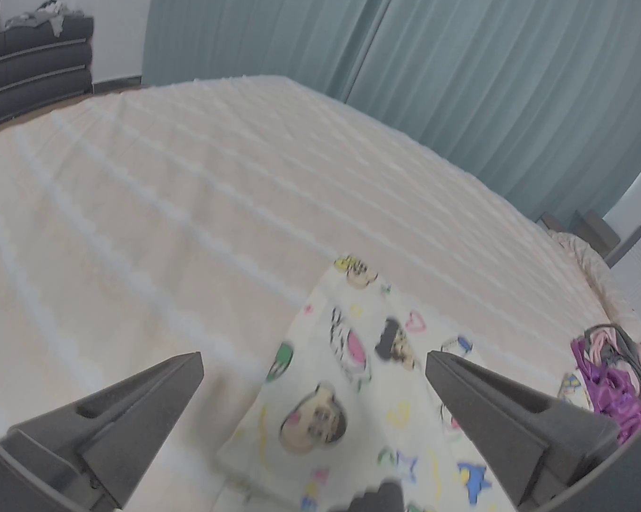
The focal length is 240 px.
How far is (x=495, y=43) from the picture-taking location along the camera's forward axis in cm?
70.5

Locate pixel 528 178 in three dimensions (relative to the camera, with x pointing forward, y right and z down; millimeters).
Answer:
(1007, 1093, -381)

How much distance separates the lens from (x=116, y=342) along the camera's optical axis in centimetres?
13.0

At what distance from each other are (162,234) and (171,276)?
0.049 metres

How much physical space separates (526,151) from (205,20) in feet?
6.334

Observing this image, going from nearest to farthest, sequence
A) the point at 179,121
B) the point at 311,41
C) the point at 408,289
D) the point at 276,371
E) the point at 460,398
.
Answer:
the point at 460,398 < the point at 276,371 < the point at 408,289 < the point at 179,121 < the point at 311,41

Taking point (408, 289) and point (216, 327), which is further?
point (408, 289)

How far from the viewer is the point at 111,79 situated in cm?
111.6

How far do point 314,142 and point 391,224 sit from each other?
0.821ft

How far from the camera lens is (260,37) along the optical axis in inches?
38.89

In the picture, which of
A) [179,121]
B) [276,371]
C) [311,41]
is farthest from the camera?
[311,41]

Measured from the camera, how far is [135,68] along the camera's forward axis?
122.5cm

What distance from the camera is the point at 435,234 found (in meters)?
0.396

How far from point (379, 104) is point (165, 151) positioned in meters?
1.114

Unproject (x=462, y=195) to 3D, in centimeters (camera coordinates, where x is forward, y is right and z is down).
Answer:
(62.6, 40.3, -16.6)

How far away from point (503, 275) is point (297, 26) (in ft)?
4.505

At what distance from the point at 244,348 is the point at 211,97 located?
57.3cm

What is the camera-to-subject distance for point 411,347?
0.723ft

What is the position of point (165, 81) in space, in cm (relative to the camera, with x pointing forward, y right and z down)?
(128.4, -109.8, -122.6)

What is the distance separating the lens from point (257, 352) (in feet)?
0.555

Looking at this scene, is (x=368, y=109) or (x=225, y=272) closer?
(x=225, y=272)

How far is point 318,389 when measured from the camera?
166mm

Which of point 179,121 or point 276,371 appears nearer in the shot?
point 276,371
